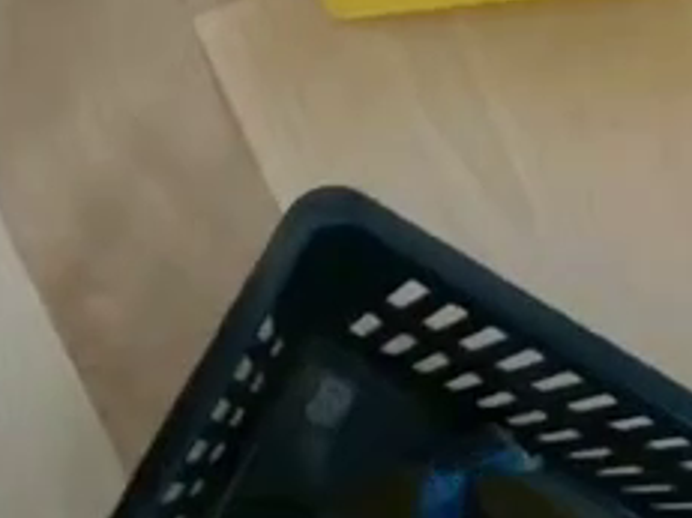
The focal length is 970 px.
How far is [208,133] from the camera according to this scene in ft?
0.62

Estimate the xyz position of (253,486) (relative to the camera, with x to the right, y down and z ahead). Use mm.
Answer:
(-17, 43, 180)

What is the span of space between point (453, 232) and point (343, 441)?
0.05m

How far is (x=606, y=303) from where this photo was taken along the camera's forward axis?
0.20 meters

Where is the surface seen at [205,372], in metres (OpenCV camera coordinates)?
(-0.019, 0.015, 0.131)

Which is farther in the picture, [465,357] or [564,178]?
[564,178]

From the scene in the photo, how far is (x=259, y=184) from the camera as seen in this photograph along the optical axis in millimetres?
189

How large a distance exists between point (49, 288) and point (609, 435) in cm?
10.3

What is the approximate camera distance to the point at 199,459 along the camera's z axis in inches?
5.55

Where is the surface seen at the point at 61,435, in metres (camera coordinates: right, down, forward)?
(-0.052, 0.033, 0.177)

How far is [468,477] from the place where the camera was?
0.18 m

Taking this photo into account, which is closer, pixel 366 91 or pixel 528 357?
pixel 528 357

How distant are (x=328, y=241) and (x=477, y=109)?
0.07m

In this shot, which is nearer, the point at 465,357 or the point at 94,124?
the point at 465,357

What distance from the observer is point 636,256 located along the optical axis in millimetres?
199

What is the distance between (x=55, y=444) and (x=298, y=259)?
2.86 inches

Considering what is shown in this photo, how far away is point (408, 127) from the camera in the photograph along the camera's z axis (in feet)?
0.64

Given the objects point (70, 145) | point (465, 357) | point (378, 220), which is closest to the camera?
point (378, 220)

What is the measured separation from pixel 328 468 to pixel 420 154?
6.4 centimetres

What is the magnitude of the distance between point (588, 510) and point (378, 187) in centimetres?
7.7

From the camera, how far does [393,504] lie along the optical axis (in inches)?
3.57

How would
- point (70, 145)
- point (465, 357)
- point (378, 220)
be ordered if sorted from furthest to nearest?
1. point (70, 145)
2. point (465, 357)
3. point (378, 220)

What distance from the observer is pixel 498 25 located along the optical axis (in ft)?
0.66
